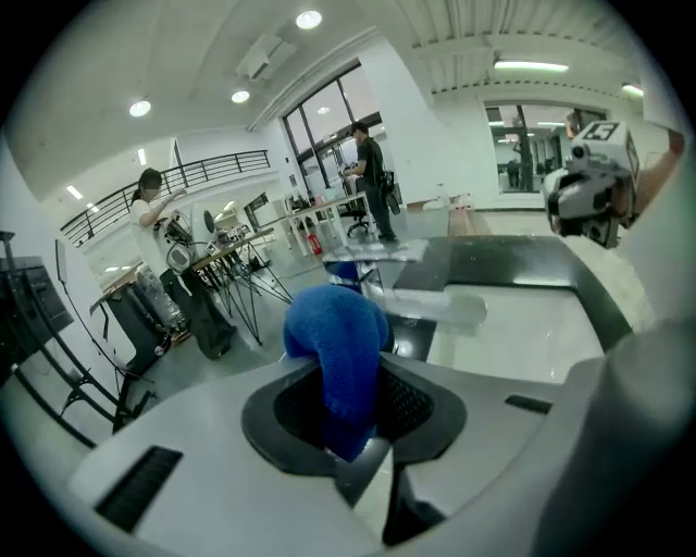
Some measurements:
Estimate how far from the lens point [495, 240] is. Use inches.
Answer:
Roughly 15.9 inches
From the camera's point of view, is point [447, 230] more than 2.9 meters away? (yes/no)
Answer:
No
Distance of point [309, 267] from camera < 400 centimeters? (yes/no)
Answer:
Yes
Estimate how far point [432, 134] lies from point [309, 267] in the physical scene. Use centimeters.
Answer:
Roughly 398.7 centimeters
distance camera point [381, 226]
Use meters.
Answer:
Roughly 2.054 meters
